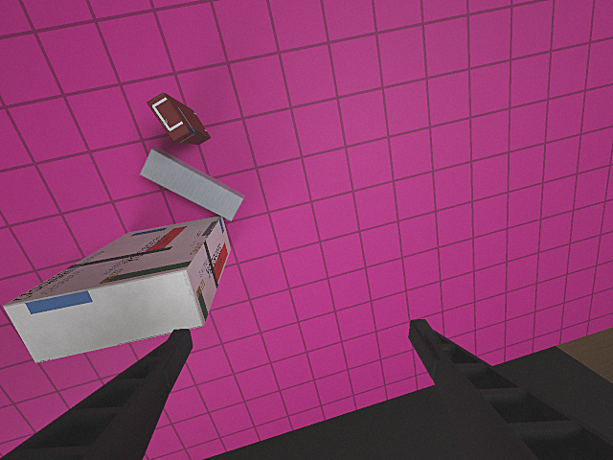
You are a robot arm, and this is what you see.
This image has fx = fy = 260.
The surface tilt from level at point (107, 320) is 0°.
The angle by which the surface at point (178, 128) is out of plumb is 90°.
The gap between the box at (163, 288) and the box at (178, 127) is 8.4cm.
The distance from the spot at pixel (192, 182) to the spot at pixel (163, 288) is 14.4cm.
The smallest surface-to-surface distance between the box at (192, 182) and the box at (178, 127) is 2.5cm.
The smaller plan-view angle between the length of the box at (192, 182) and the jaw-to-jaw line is 32°.
